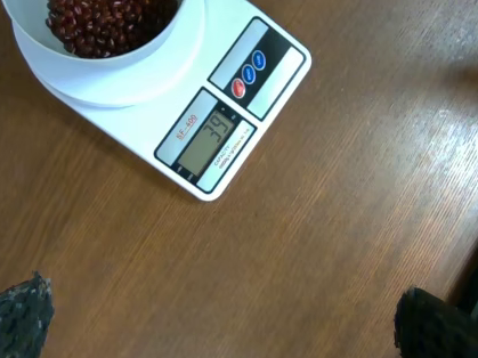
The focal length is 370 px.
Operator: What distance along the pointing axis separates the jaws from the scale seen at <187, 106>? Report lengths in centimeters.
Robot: 21.7 centimeters from the fingertips.
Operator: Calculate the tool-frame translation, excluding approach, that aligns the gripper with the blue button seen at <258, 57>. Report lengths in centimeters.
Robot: Move the gripper 2.3 centimeters to the right and 2.4 centimeters up.
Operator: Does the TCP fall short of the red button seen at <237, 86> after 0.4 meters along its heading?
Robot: no
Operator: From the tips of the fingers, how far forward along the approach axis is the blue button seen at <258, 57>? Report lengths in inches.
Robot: I'd say 9.6 inches.
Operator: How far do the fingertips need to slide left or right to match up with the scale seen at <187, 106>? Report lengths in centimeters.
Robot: 3.3 centimeters to the left.
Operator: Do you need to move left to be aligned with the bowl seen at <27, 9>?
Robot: yes
